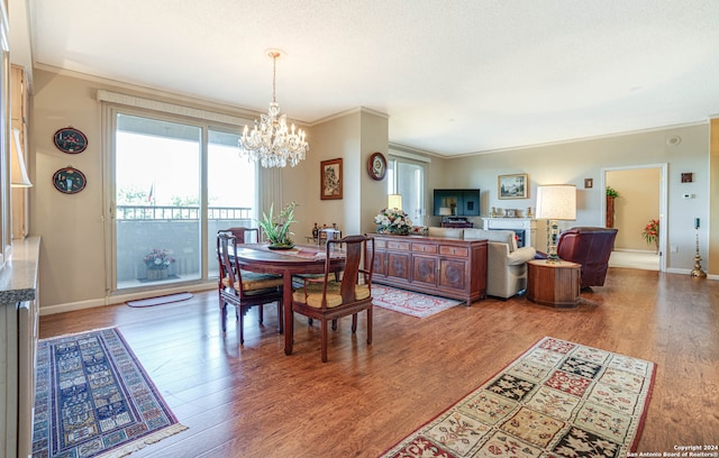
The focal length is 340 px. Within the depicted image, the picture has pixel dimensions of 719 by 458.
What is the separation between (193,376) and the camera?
2.35 metres

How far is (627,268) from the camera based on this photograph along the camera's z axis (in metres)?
6.96

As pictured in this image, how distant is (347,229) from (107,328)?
11.0 ft

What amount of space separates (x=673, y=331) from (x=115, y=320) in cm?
556

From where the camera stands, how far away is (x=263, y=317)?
366 centimetres

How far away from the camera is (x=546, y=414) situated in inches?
75.2

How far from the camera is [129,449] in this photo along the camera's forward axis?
162 cm

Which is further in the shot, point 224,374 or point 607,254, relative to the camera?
point 607,254

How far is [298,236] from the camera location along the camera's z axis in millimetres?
6043

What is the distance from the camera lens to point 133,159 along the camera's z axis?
438cm

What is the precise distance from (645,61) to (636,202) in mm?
8027

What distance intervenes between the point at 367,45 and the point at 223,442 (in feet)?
10.9

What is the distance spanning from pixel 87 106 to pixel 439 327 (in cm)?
473

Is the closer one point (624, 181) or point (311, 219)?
point (311, 219)

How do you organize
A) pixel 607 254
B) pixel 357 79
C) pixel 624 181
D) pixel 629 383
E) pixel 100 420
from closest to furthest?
1. pixel 100 420
2. pixel 629 383
3. pixel 357 79
4. pixel 607 254
5. pixel 624 181

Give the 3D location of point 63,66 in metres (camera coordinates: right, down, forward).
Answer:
(-3.31, -1.82, 3.78)

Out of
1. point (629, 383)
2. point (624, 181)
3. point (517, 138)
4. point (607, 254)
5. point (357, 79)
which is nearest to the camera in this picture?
point (629, 383)

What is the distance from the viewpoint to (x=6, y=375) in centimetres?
110

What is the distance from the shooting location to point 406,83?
423 cm

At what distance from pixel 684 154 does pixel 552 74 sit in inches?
170

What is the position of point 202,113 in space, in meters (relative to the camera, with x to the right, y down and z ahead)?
(-2.24, -1.64, 4.81)

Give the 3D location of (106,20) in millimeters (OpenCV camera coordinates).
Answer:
(-2172, -1787, 2893)

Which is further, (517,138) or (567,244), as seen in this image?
(517,138)
